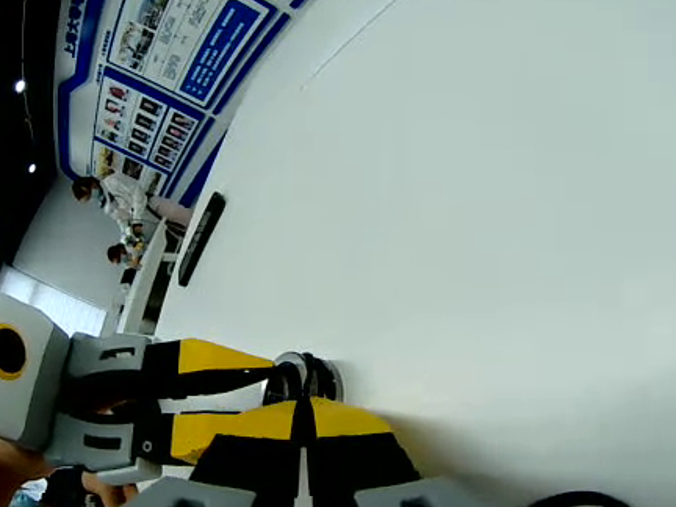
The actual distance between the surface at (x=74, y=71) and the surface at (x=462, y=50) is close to 3.36 m.
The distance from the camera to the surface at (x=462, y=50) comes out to 0.16 m.
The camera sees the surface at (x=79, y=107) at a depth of 2.31 m.
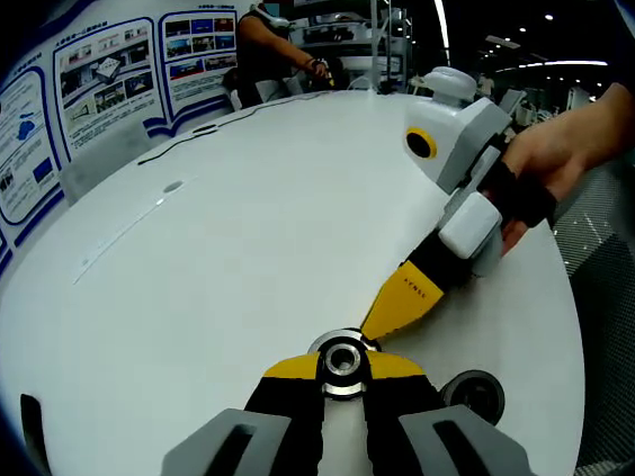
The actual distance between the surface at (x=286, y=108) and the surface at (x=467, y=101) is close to 0.93 m.
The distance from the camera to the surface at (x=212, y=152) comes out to 0.52 m.
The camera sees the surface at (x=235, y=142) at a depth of 0.55 m.
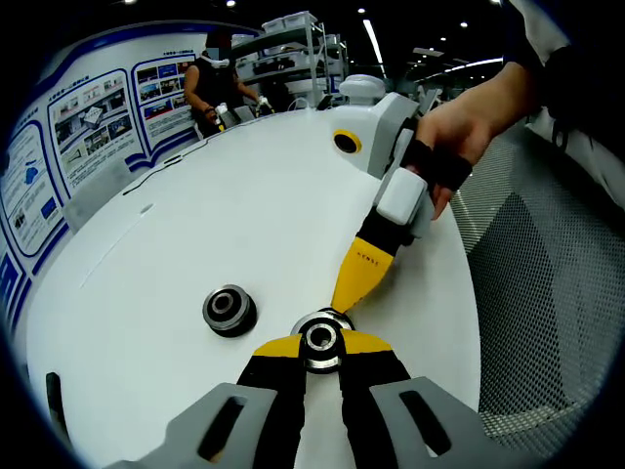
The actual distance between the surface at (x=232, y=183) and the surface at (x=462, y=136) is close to 0.38 m.
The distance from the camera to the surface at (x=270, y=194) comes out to 0.32 m.
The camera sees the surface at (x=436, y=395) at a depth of 0.04 m.
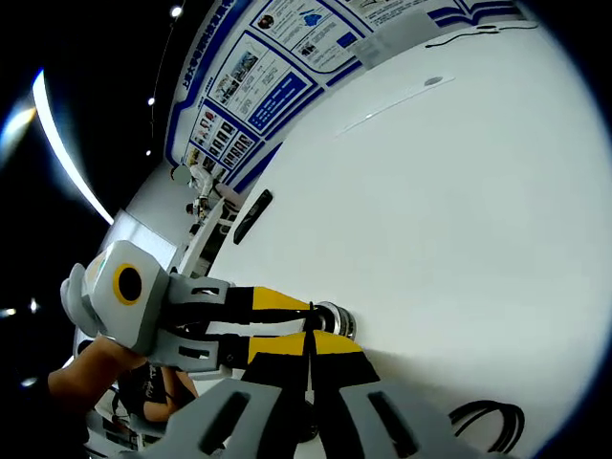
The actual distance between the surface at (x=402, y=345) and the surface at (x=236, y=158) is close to 3.45 m.
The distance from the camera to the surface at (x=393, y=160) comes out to 0.21 m.
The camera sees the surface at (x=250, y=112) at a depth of 2.19 m.
